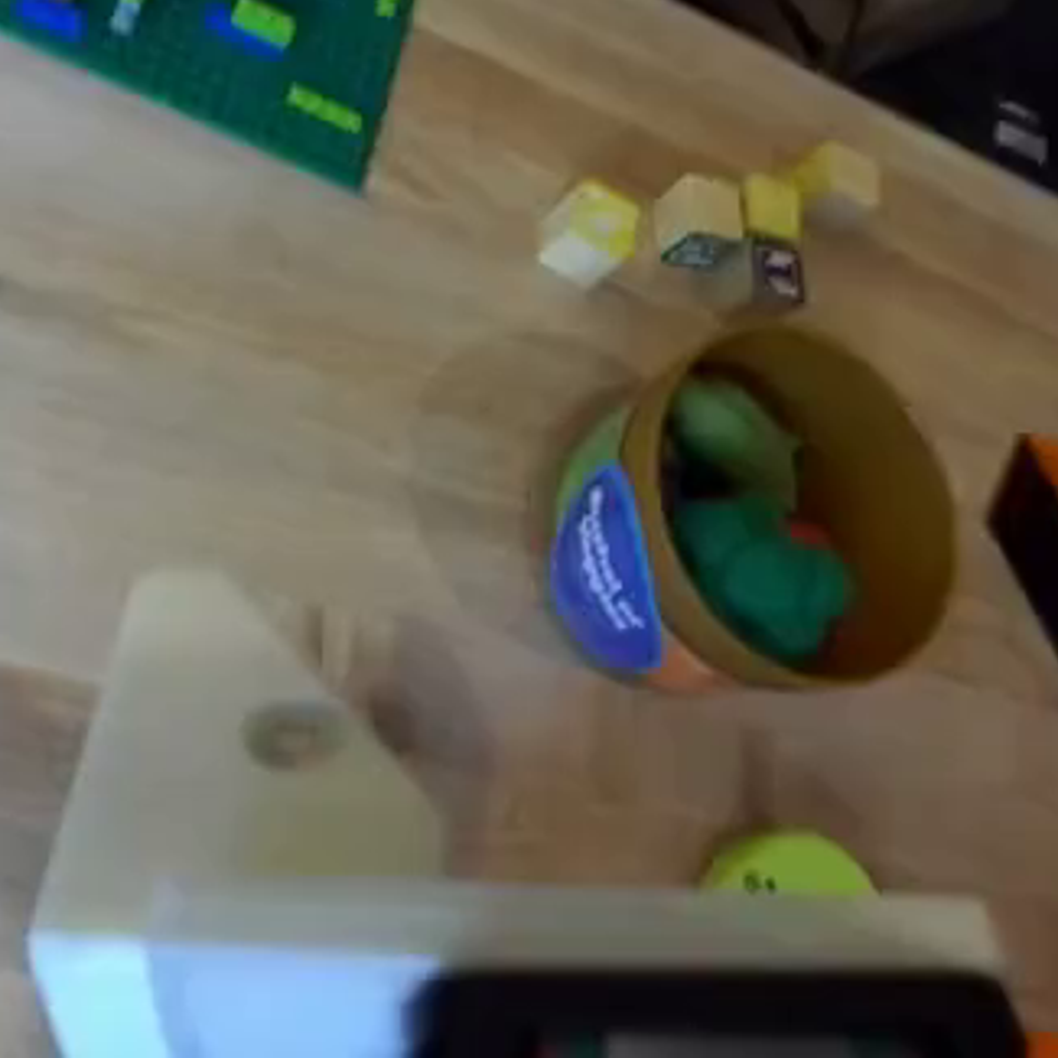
Q1. Find the distance between the bucket at (652, 636) and the camera. Tell me briefly.
A1. The depth is 16.5 inches.

Q2. Width of the bucket at (652, 636) please. Tell me briefly.
A2. The bucket at (652, 636): about 6.0 inches.

